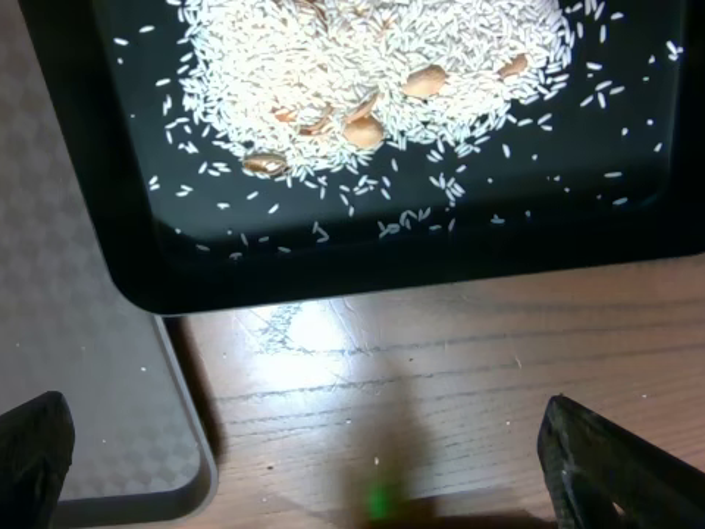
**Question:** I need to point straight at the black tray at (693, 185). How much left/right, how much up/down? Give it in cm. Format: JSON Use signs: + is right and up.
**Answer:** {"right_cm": 17.2, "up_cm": 1.6}

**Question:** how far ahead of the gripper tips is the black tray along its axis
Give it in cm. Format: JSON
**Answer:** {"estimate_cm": 13.2}

